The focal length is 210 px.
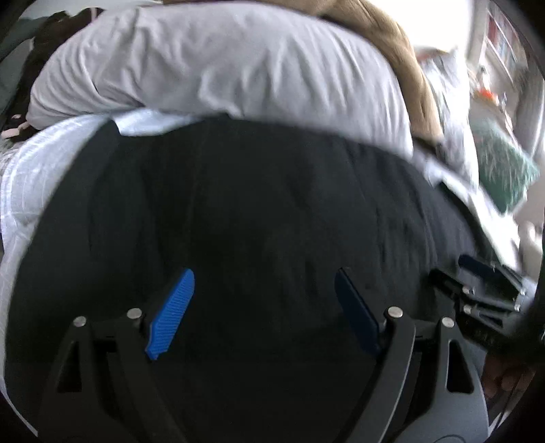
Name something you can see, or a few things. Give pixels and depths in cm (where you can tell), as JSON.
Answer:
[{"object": "light grey bedcover", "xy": [30, 170]}, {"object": "large black garment", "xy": [272, 211], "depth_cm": 15.9}]

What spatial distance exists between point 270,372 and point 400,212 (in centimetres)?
18.2

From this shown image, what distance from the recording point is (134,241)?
13.2 cm

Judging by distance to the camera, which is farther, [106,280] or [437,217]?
[437,217]

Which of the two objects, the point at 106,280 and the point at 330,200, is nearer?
the point at 106,280

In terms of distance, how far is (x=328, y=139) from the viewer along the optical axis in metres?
0.222

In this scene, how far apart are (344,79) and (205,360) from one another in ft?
1.121

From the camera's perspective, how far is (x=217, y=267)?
13.3cm

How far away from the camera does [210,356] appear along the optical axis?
9.9cm

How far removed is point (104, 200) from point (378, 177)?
0.273 meters

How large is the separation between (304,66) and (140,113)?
24.5 centimetres

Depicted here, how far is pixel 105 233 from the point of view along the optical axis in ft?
0.420

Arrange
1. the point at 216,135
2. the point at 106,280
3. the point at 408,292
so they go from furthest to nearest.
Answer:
the point at 216,135
the point at 408,292
the point at 106,280

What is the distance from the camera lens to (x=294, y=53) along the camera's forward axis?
0.214 meters

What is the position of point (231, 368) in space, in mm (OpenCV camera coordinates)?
(-22, 84, 97)

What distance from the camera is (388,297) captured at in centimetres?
13.7

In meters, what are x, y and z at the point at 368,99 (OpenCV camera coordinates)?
(0.144, -0.178, 0.249)

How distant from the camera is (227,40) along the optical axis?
193 mm
